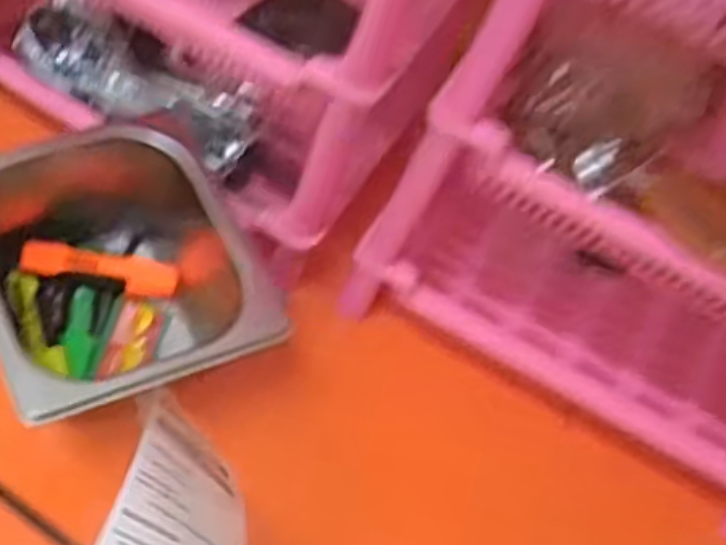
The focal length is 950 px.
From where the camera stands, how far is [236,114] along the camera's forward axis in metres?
0.648

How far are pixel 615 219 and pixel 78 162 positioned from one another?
306mm

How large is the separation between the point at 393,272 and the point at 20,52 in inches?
11.49

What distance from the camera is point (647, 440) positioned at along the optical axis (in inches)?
26.82

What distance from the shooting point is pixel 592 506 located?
0.682 meters

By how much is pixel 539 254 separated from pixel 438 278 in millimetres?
67

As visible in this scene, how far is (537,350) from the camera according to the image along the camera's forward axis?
0.699m

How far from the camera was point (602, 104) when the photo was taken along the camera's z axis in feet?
1.818

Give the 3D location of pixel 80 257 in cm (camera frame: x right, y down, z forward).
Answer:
(-18.7, -1.0, 60.8)

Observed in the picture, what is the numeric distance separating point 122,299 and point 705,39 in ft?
1.162

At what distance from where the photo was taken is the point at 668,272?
547 mm

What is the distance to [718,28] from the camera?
444mm

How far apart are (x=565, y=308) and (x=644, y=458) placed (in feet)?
0.365

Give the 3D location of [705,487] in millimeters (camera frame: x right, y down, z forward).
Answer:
(203, 137, 661)

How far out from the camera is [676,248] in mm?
538

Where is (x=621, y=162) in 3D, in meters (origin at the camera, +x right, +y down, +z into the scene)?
(0.127, -0.056, 0.557)

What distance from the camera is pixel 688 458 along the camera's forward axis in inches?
26.54
